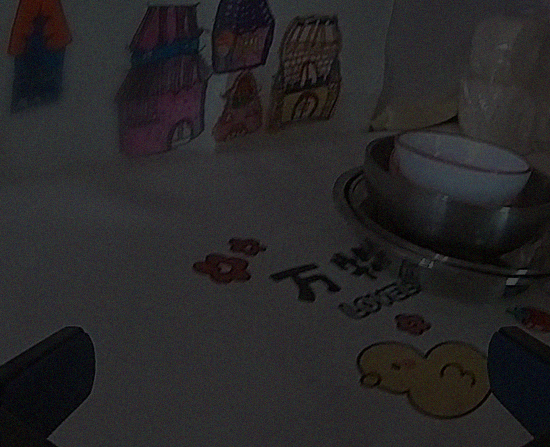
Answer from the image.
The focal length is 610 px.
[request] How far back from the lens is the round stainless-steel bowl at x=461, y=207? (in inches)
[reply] The round stainless-steel bowl at x=461, y=207 sits 12.7 inches from the camera.
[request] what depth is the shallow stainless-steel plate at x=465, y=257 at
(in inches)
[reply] The depth of the shallow stainless-steel plate at x=465, y=257 is 13.2 inches.
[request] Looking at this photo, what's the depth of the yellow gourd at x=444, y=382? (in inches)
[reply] Relative to the camera, the yellow gourd at x=444, y=382 sits at a depth of 10.7 inches.
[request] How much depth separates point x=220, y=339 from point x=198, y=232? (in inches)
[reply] Seen from the camera, point x=198, y=232 lies further off than point x=220, y=339 by about 3.4 inches.
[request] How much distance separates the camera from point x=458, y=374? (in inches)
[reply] From the viewpoint of this photo, point x=458, y=374 is 10.9 inches away.
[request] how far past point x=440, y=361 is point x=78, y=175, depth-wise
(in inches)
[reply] Compared with point x=440, y=361, point x=78, y=175 is farther from the lens by 4.6 inches.
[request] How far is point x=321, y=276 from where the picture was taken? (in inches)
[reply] From where the picture was taken, point x=321, y=276 is about 13.5 inches away.
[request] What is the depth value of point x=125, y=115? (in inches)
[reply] Along the camera's viewing axis, point x=125, y=115 is 16.4 inches out.
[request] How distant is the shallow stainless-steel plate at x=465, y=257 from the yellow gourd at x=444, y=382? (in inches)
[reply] The distance from the yellow gourd at x=444, y=382 to the shallow stainless-steel plate at x=465, y=257 is 3.5 inches.
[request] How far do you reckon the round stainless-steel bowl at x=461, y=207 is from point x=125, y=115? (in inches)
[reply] The direct distance between the round stainless-steel bowl at x=461, y=207 and point x=125, y=115 works out to 9.3 inches.
